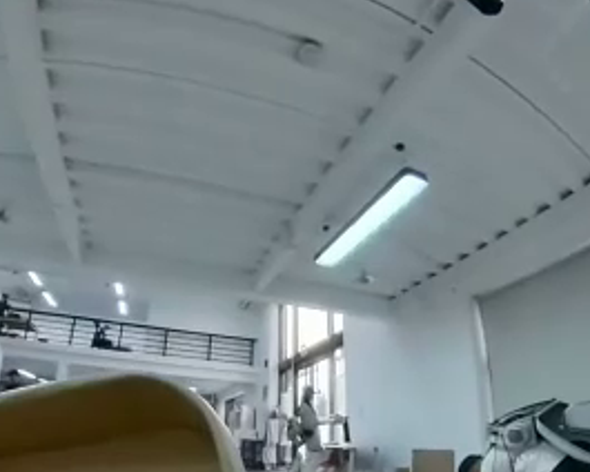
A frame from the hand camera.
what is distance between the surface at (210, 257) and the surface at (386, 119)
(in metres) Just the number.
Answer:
2.22
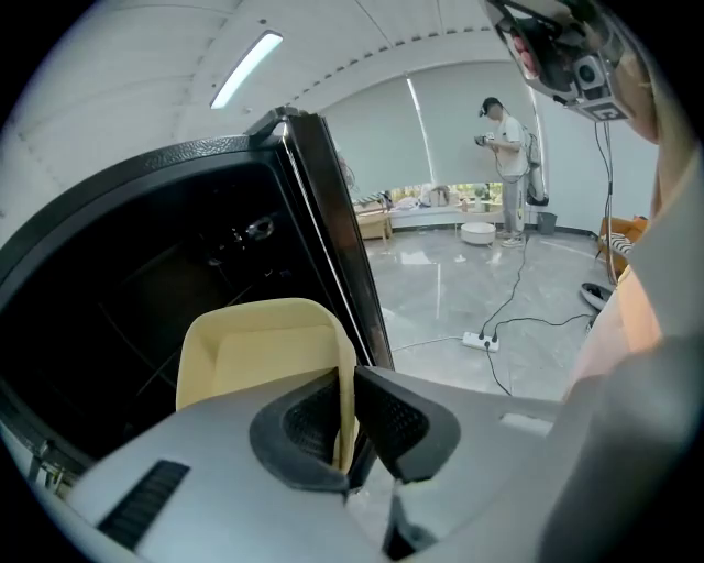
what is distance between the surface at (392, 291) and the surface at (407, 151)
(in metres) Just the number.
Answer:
2.42
